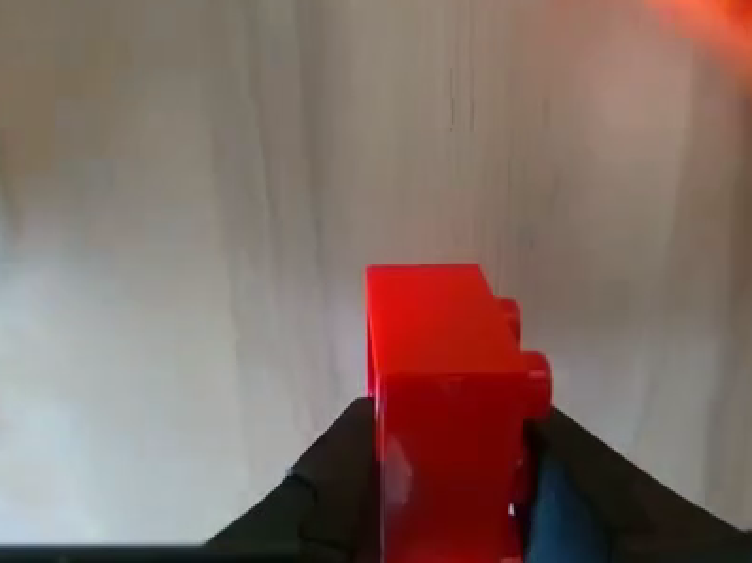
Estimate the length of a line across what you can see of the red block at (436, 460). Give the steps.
Physical span: about 1.9 cm
Edge pixels: (379, 462), (522, 458)
Span in the image = sqrt((522 - 379)^2 + (462 - 458)^2) = 143 px
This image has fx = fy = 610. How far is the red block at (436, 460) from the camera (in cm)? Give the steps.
Depth = focal length * physical span / span in the image = 610 * 1.9 / 143 = 8.1 cm
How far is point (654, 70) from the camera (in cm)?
10.5
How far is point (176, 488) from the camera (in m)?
0.154
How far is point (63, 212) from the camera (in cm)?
13.0
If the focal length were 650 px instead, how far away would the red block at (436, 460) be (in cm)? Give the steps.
Depth = focal length * physical span / span in the image = 650 * 1.9 / 143 = 8.6 cm
